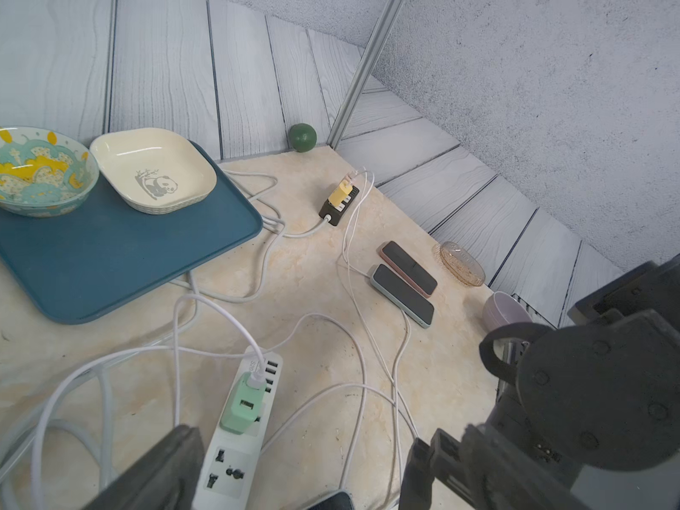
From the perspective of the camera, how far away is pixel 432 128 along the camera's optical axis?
0.882m

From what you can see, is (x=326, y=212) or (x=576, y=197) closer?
(x=326, y=212)

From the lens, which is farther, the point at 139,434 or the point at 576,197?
the point at 576,197

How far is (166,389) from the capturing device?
0.934ft

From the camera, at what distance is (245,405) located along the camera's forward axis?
0.821 ft

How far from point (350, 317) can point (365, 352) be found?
0.191 ft

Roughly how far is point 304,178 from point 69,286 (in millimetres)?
493

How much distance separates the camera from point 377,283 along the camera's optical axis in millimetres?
552

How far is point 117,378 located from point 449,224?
81.7 centimetres

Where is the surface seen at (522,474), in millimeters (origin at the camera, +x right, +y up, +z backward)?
(43, -49, -69)

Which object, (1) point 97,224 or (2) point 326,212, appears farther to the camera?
(2) point 326,212

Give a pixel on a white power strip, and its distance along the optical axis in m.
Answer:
[235, 451], 0.260 m

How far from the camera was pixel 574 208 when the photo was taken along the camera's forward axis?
2.714 ft

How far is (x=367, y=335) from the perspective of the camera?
0.471 metres

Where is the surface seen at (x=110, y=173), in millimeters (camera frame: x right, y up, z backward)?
(-313, 103, -374)

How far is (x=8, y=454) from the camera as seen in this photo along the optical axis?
0.204 m

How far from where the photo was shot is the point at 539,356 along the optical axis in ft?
0.477

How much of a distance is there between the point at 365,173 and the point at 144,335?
68.5 centimetres
